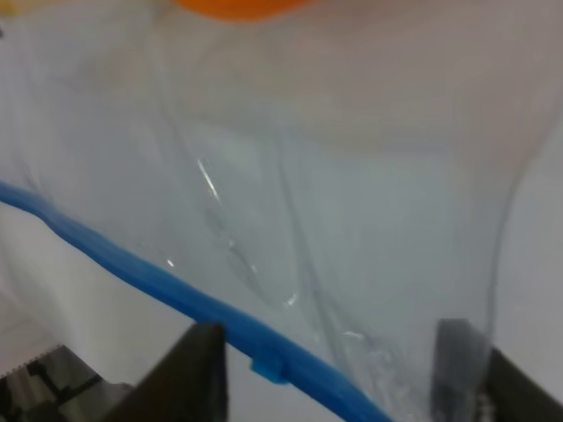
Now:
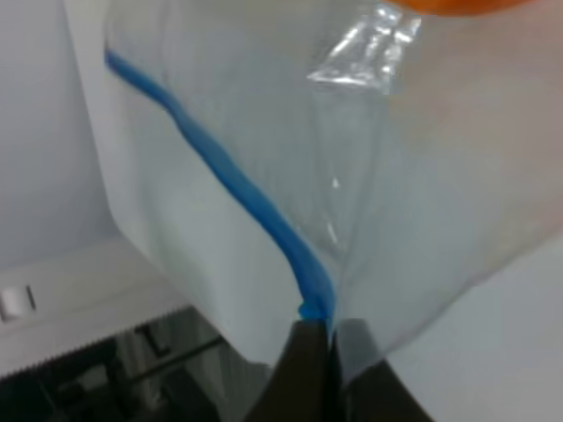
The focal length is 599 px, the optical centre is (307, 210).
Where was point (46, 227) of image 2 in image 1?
out of view
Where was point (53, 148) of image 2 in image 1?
out of view
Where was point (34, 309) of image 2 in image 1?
out of view
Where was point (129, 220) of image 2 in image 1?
out of view
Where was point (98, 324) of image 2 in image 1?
out of view
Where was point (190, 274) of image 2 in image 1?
[44, 306]
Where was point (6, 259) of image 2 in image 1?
out of view
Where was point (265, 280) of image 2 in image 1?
[109, 300]
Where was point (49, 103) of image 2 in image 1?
out of view
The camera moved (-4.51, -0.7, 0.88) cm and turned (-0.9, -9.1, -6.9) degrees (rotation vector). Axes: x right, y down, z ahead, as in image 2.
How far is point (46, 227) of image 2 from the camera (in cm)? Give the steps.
In image 1: out of view, so can't triangulate
Depth by eye: about 87.1 cm
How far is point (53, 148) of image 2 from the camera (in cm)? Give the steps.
In image 1: out of view, so can't triangulate
Depth by eye: about 75.9 cm
